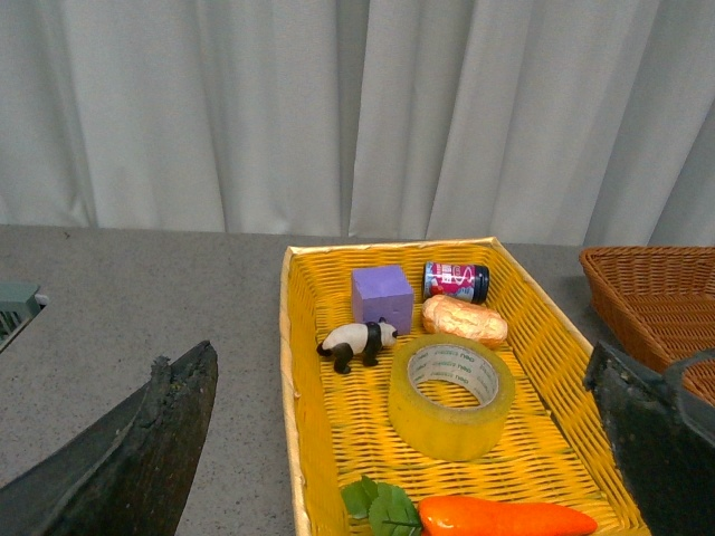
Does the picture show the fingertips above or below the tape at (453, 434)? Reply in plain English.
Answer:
In the picture, the fingertips are above the tape at (453, 434).
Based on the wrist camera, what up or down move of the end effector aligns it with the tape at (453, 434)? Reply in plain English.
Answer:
In the tool frame, the up-or-down offset from the tool line to the tape is 23.3cm down.
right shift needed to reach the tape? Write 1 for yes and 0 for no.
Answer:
1
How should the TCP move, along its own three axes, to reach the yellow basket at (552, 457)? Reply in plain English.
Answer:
Measured from the fingertips in the gripper's frame, the yellow basket at (552, 457) lies 16.4cm right, 27.0cm down and 18.0cm forward.
